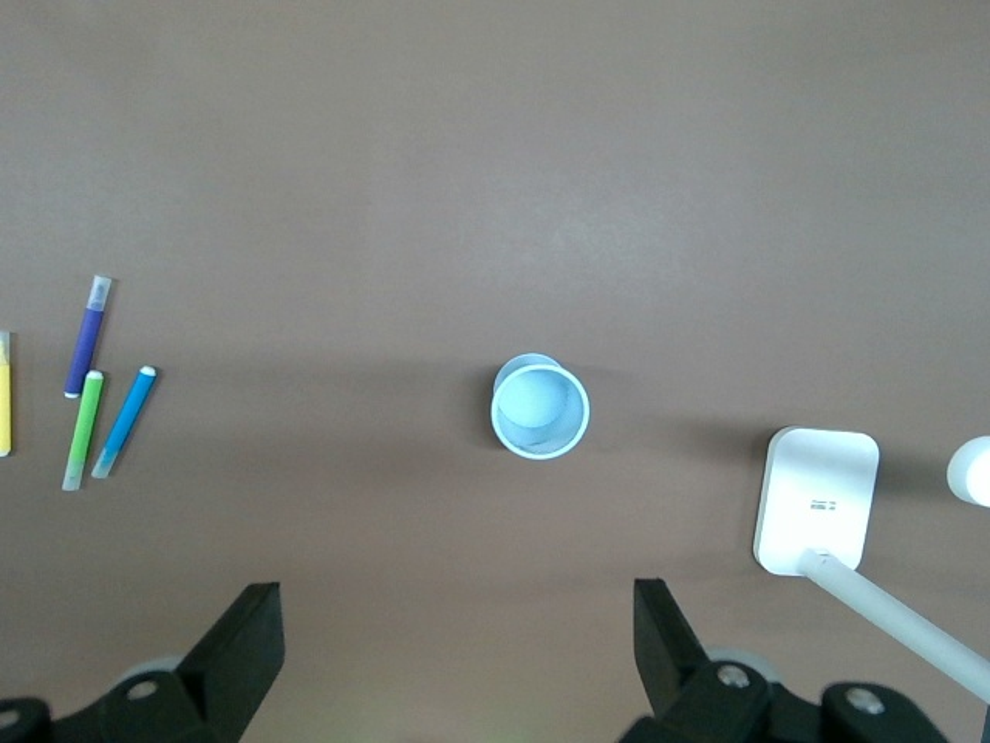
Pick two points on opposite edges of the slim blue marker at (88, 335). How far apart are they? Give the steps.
Actual size ≈ 12.9 cm
Edges: (72, 396), (104, 277)
Size in pixels = sqrt((104 - 72)^2 + (396 - 277)^2) = 123 px
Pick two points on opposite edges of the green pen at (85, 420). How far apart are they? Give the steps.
Actual size ≈ 13.2 cm
Edges: (70, 489), (96, 371)
Size in pixels = sqrt((96 - 70)^2 + (489 - 371)^2) = 121 px
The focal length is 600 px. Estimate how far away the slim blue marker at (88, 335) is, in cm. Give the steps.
Depth = focal length * actual size / size in pixels = 600 * 12.9 / 123 = 62.9 cm
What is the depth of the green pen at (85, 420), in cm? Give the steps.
Depth = focal length * actual size / size in pixels = 600 * 13.2 / 121 = 65.5 cm
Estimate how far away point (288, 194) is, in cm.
60.8
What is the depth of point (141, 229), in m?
0.608
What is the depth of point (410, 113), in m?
0.601
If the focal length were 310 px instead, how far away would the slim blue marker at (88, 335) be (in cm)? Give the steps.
Depth = focal length * actual size / size in pixels = 310 * 12.9 / 123 = 32.5 cm
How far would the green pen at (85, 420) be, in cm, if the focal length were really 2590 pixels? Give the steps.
Depth = focal length * actual size / size in pixels = 2590 * 13.2 / 121 = 282.5 cm
